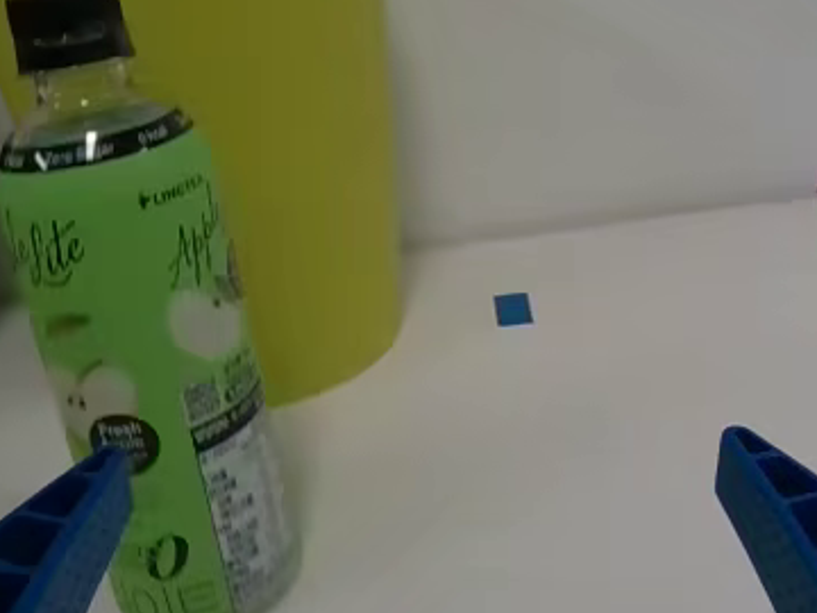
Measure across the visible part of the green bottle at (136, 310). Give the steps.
Physical span: about 6.0 cm
Edges: (35, 335), (240, 285)
Span in the image = sqrt((240 - 35)^2 + (335 - 285)^2) = 211 px
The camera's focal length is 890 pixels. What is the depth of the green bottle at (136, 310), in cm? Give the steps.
Depth = focal length * physical span / span in the image = 890 * 6.0 / 211 = 25.3 cm
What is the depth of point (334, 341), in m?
0.430
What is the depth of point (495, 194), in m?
0.588
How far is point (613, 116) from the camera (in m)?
0.574
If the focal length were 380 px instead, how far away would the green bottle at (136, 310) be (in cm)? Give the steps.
Depth = focal length * physical span / span in the image = 380 * 6.0 / 211 = 10.8 cm
